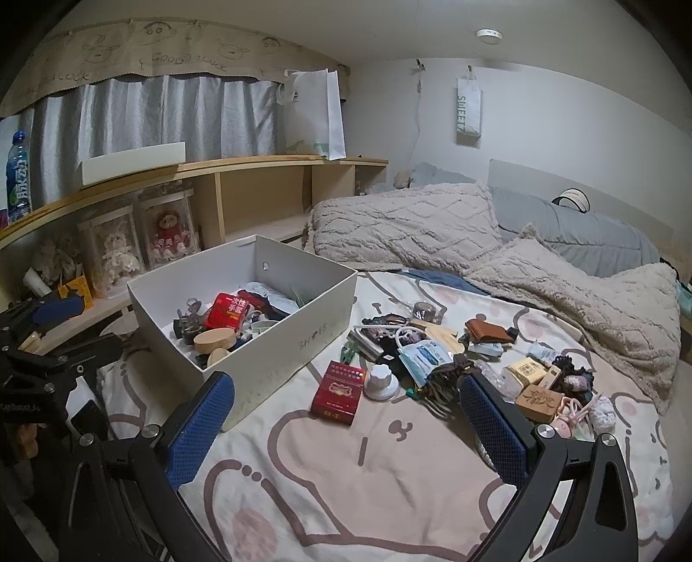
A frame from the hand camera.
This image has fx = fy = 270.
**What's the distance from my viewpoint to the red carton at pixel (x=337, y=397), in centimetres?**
32.2 centimetres

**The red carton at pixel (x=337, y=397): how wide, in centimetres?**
5.4 centimetres

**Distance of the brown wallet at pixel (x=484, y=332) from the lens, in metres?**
0.422 metres

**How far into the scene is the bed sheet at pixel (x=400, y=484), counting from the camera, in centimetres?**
23.0 centimetres

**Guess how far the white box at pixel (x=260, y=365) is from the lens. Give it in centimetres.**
29.6 centimetres

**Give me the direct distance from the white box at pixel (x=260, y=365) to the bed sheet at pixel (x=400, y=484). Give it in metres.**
0.209 metres

